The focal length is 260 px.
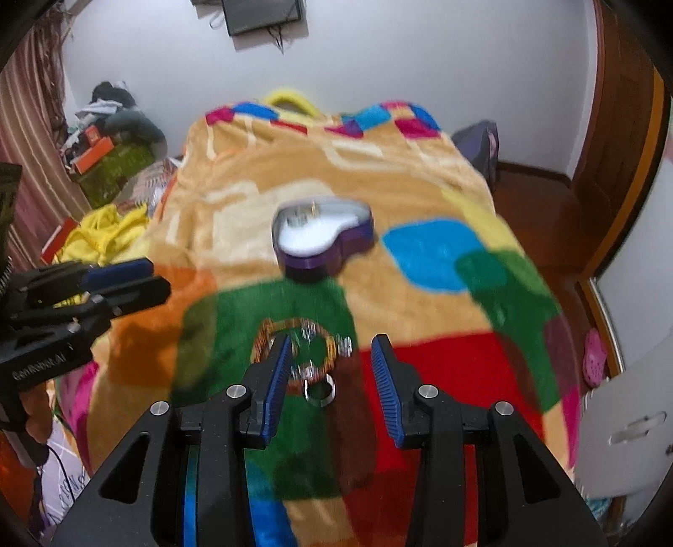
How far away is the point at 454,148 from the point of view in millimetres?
543

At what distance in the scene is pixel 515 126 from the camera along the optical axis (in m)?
1.101

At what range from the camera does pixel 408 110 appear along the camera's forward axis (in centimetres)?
60.9

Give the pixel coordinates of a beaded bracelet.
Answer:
(294, 347)

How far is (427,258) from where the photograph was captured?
0.731 ft

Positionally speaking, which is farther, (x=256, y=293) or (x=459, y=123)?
(x=459, y=123)

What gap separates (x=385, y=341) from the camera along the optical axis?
0.362 ft

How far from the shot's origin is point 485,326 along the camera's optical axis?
0.166 m

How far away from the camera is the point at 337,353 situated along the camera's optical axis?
0.572 ft

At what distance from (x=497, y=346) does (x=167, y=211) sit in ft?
2.158

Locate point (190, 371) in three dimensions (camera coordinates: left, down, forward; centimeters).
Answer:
(10.7, 7.2, 17.2)

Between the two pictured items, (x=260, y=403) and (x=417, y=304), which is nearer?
(x=260, y=403)

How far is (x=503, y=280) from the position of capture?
0.658 feet

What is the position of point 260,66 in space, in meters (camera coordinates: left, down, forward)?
(0.366, -1.152, 1.027)

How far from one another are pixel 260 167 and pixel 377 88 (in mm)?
1195

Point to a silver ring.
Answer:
[320, 389]

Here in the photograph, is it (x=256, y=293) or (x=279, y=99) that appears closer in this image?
(x=256, y=293)

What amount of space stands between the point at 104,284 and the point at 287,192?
253mm

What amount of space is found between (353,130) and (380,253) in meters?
0.583

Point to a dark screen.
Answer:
(263, 14)
